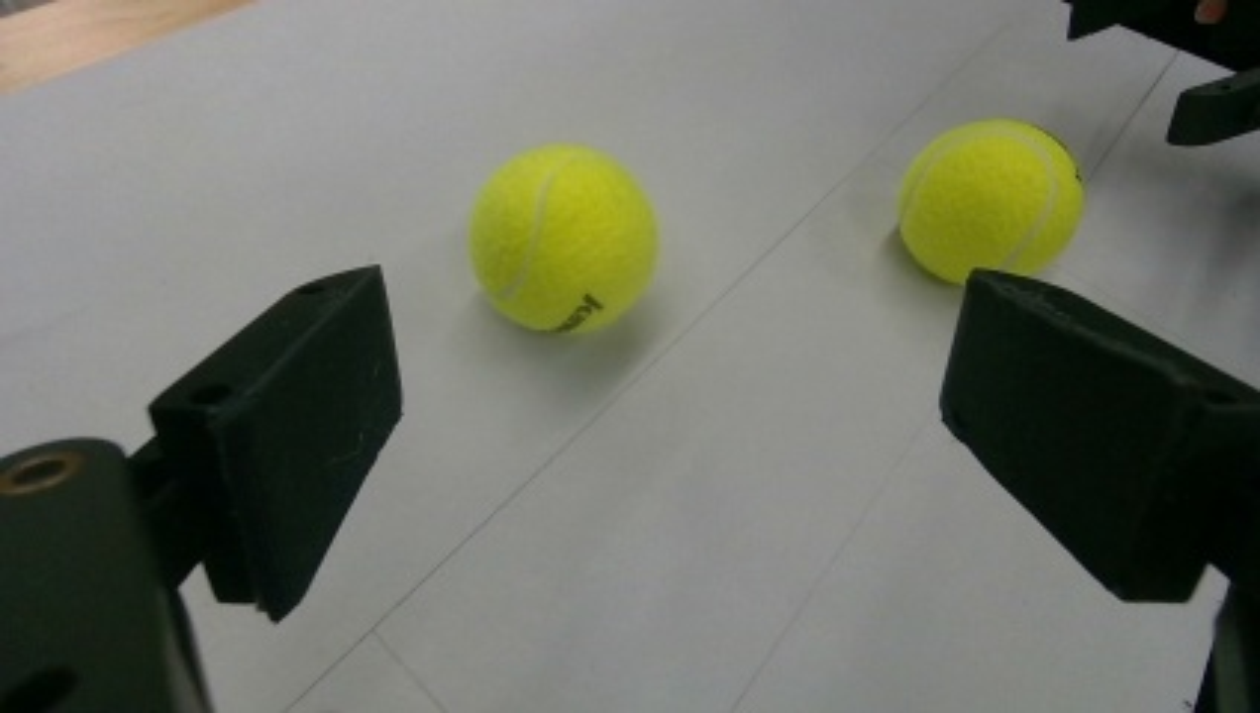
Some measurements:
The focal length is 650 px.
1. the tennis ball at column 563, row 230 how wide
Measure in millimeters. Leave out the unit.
61
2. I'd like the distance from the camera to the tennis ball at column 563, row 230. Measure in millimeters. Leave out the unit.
200
